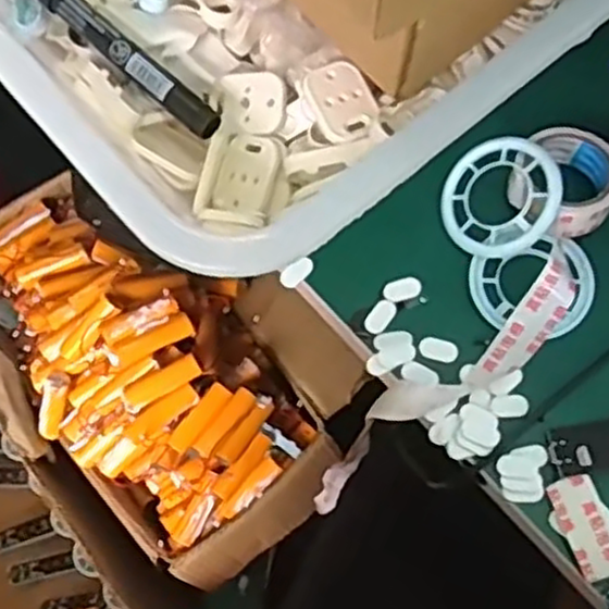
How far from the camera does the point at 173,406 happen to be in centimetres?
71.0

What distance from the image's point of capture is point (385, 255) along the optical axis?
15.52 inches

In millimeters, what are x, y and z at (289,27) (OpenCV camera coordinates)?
(-7, -132, 394)

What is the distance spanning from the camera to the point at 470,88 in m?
0.319

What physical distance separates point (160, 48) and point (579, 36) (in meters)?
0.189

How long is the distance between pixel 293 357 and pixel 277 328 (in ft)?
0.106

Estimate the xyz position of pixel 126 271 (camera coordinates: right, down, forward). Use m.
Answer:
(-0.162, -0.030, 0.738)

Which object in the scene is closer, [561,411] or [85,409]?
[561,411]

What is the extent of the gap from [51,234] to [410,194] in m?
0.560

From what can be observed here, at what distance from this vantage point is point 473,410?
36.2cm

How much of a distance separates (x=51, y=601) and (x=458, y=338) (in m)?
0.807

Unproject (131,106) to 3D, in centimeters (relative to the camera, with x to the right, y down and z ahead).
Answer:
(-8.1, -9.2, 38.3)

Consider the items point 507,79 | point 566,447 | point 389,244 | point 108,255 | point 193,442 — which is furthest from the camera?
point 108,255

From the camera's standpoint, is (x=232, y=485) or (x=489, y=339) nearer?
(x=489, y=339)

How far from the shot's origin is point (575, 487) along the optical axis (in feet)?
1.142

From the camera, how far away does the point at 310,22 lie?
0.398m

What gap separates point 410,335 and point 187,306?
408mm

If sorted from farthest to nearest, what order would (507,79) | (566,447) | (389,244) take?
1. (389,244)
2. (566,447)
3. (507,79)

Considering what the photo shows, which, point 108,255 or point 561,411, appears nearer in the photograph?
point 561,411

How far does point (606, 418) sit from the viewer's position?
36.1cm

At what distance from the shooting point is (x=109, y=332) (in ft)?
2.337

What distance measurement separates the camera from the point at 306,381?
79.7cm

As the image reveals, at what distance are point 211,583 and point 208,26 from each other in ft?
1.875
